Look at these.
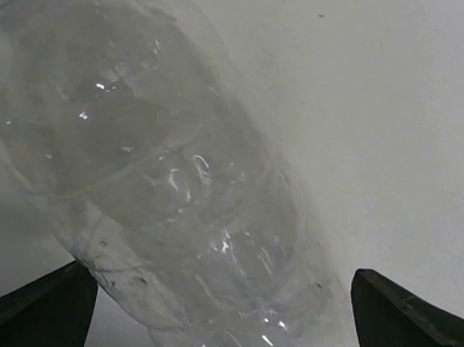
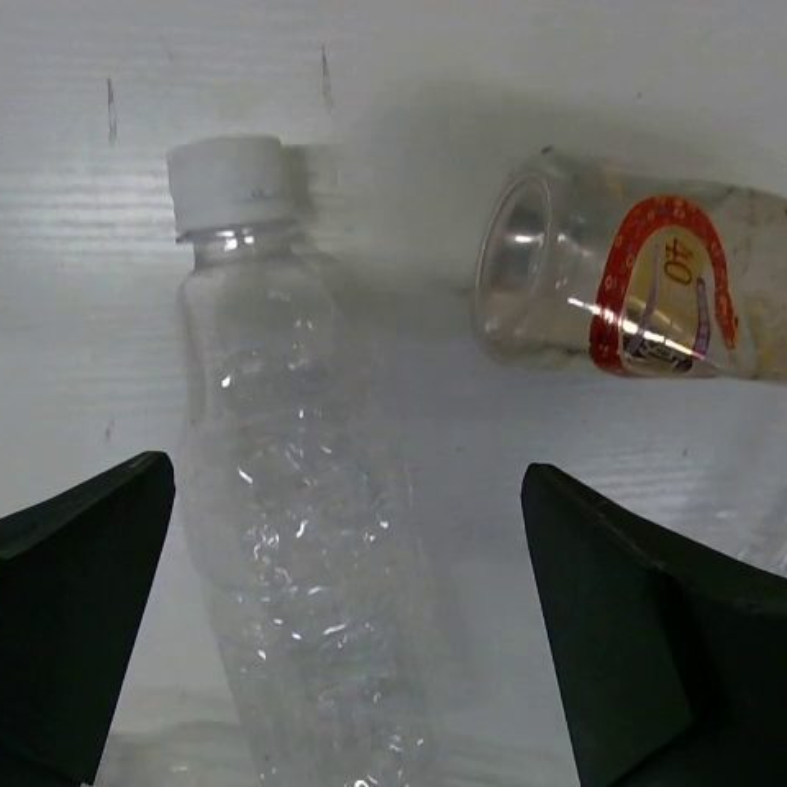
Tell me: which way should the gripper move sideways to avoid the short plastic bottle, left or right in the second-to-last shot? Right
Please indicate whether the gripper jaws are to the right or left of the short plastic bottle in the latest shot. Left
